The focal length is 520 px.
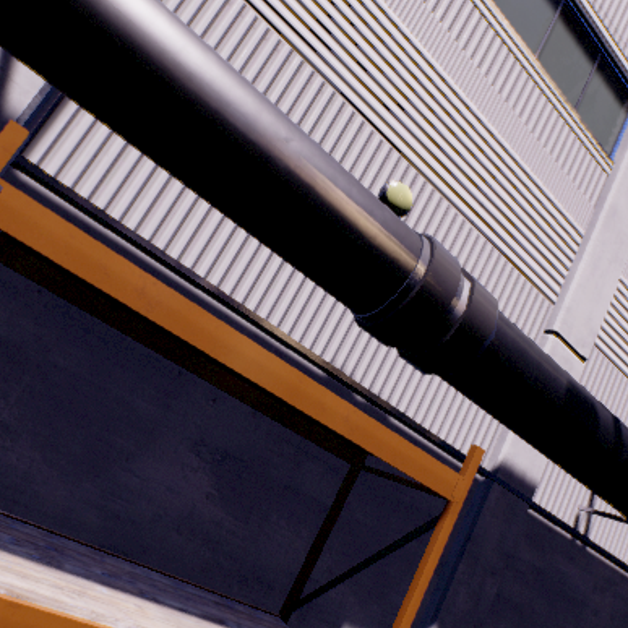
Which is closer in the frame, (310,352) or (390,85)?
(310,352)

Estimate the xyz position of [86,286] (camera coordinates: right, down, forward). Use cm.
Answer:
(-212, -23, 499)

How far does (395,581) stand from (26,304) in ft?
18.2

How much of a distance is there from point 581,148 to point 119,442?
8453 mm

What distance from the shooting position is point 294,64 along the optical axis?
256 inches

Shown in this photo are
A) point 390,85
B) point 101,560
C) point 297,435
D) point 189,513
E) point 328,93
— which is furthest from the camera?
point 390,85

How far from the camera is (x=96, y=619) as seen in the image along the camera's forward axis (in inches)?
135

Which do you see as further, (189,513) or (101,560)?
(189,513)

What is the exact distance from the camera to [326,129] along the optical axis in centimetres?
664

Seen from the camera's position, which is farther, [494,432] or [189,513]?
[494,432]

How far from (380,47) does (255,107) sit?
3396 mm

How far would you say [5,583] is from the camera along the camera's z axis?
3.33 m

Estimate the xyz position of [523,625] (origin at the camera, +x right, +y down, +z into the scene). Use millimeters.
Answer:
(3354, 5003, 7693)

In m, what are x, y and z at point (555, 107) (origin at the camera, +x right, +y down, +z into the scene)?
(3.89, -3.24, 8.64)

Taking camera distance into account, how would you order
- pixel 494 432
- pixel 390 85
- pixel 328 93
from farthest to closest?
pixel 494 432
pixel 390 85
pixel 328 93

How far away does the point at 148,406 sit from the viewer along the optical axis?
540cm

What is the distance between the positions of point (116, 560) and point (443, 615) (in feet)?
14.8

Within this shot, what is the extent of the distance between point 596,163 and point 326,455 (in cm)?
692

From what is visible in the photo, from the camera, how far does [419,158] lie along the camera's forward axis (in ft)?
23.9

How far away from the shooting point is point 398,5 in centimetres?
727

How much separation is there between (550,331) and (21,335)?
7.22m

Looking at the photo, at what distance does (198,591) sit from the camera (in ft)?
17.1

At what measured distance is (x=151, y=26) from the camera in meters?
4.14
